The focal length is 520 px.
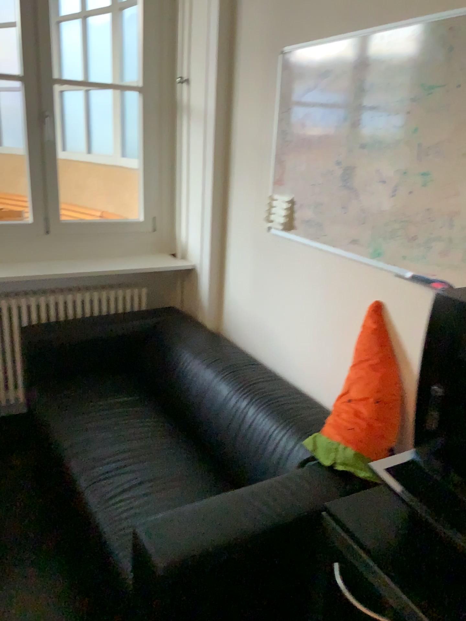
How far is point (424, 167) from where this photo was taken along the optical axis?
144 centimetres

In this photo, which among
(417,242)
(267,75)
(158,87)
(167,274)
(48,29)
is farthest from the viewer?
(158,87)

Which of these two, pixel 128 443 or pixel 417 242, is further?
pixel 128 443

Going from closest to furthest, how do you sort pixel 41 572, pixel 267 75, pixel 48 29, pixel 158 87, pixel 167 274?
pixel 41 572 → pixel 267 75 → pixel 48 29 → pixel 167 274 → pixel 158 87

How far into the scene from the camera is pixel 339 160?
1.77 m

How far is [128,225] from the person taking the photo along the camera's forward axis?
3.08m

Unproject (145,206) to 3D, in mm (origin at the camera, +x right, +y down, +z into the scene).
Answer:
(-596, -672, 3561)

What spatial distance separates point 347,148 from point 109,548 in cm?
150

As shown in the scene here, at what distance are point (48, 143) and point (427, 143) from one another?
6.50 ft

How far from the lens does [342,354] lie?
190cm

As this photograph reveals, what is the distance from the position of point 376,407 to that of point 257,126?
1339 millimetres

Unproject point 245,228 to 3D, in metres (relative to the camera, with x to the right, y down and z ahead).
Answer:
(0.06, -0.36, 2.45)

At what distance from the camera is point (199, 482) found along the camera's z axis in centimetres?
181

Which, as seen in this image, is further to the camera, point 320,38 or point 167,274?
point 167,274

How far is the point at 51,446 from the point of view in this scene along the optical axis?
2.59 m

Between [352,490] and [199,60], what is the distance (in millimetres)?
2193

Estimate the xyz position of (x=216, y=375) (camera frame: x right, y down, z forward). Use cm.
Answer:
(-7, 31, 218)

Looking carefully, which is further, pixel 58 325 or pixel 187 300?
pixel 187 300

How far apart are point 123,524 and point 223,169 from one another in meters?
1.64

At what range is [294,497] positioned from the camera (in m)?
1.41

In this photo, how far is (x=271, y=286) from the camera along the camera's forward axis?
7.49 ft

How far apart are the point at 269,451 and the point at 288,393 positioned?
25cm

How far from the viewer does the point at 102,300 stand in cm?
289
